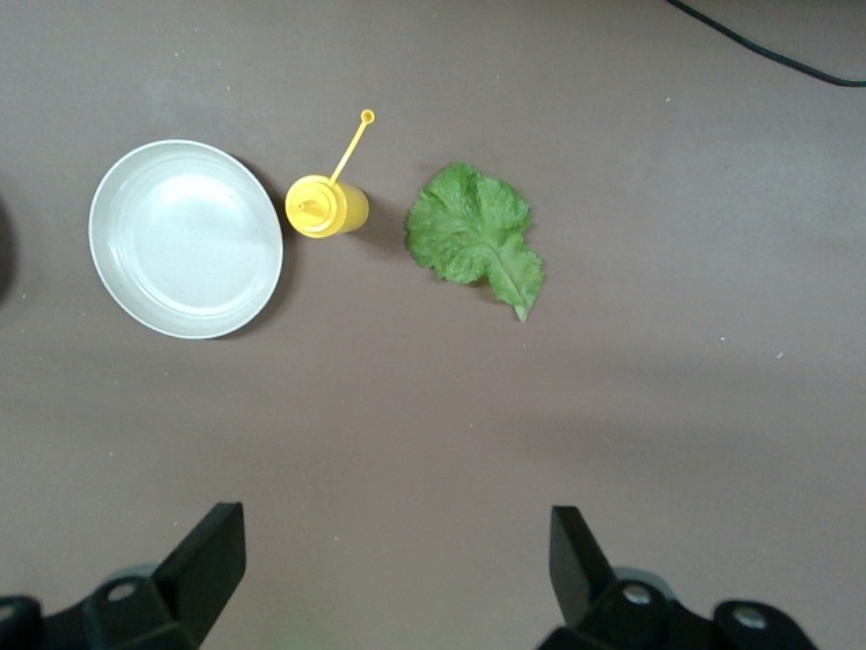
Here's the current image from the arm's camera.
Okay, the yellow squeeze bottle located at column 322, row 206 versus the green lettuce leaf located at column 467, row 222: which one's closer to the camera? Tell me briefly.
Closer: the yellow squeeze bottle
I need the width of the cream-white plate located at column 184, row 224. Tell me briefly.
Close to 194 mm.
I'm curious how wide the green lettuce leaf located at column 467, row 222 is. Tell me briefly.
Approximately 143 mm.
What depth would a depth sensor at the camera report for the cream-white plate located at column 184, row 224? Tell me briefly.
About 539 mm.
